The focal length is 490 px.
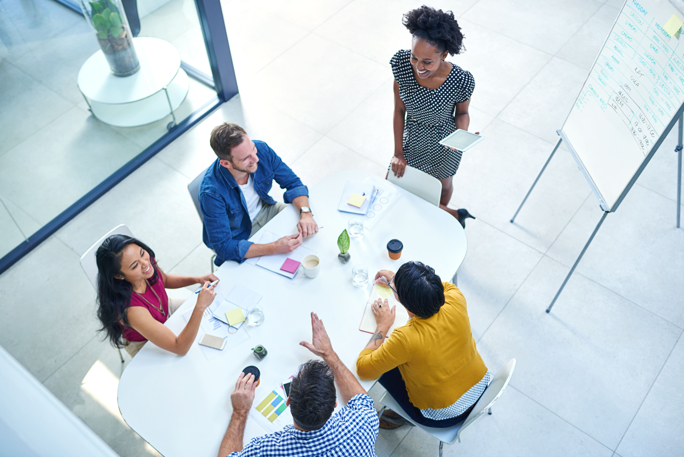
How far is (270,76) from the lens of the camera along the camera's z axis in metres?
4.97

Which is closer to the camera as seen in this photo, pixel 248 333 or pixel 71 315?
pixel 248 333

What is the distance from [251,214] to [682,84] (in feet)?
7.79

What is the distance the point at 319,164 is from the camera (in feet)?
14.0

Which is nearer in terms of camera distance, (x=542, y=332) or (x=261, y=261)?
(x=261, y=261)

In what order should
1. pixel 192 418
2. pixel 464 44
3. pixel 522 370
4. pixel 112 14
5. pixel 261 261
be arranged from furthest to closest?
1. pixel 464 44
2. pixel 112 14
3. pixel 522 370
4. pixel 261 261
5. pixel 192 418

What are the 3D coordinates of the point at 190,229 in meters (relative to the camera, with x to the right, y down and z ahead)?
(-1.21, 0.01, 3.87)

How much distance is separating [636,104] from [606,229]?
1.48 m

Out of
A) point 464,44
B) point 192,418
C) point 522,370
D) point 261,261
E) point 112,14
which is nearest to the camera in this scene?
point 192,418

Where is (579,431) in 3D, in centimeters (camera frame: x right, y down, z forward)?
(140, 120, 286)

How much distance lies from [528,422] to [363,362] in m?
1.39

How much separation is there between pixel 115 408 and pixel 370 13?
4.73m

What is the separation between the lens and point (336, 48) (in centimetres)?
523

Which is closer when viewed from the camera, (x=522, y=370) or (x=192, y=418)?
(x=192, y=418)

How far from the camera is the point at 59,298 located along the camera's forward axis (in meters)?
3.48

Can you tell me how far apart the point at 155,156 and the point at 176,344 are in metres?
2.59

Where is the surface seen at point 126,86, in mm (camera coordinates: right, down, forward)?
(-1776, -1165, 4000)

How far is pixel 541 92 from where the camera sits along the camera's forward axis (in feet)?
15.5

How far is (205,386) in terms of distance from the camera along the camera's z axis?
218 cm

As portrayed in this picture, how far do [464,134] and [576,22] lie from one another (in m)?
3.49

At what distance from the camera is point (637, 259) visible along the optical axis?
11.8 ft

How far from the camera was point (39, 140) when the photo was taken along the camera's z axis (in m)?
3.74

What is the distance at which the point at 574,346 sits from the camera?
319cm
